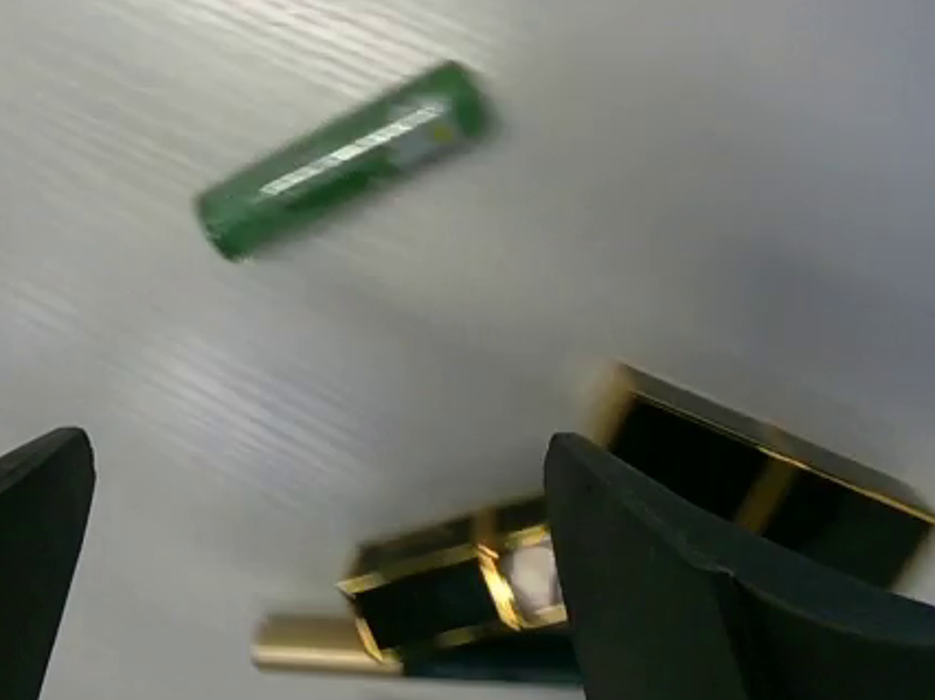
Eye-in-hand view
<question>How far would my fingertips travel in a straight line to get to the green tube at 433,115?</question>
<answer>Something like 8 cm.</answer>
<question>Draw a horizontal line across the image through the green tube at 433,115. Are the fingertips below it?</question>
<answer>Yes.</answer>
